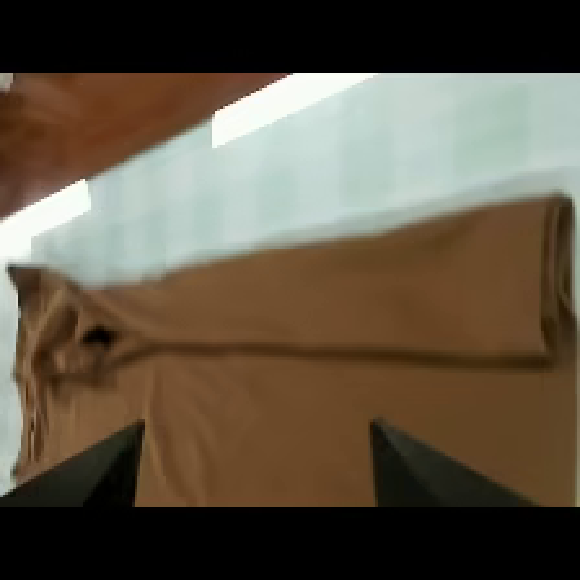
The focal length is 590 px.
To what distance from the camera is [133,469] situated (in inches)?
7.22

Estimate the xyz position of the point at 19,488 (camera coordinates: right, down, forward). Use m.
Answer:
(-0.055, 0.039, 0.141)

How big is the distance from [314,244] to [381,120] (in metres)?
0.084

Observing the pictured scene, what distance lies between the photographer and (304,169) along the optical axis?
39.0 centimetres

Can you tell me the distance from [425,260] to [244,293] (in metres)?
0.146

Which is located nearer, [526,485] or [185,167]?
[526,485]

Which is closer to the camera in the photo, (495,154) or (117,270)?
(495,154)

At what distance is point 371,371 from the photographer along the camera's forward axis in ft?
1.130

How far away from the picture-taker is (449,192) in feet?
1.024

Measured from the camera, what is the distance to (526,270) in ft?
0.916

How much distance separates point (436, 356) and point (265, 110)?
217mm

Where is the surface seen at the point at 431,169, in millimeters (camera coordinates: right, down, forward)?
(97, -82, 320)

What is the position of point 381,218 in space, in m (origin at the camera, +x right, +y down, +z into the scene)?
(0.075, -0.060, 0.344)

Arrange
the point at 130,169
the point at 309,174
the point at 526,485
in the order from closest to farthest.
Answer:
the point at 526,485 → the point at 309,174 → the point at 130,169

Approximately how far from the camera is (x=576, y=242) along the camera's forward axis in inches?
10.58

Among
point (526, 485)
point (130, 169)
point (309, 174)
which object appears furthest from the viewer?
point (130, 169)

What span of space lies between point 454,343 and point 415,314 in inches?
1.08

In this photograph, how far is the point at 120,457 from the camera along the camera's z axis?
168mm

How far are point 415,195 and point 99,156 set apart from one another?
15.12 inches

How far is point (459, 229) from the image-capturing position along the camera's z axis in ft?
1.005

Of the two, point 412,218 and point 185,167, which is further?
point 185,167

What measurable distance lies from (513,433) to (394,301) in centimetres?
9.2

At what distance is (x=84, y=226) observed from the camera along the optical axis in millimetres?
633
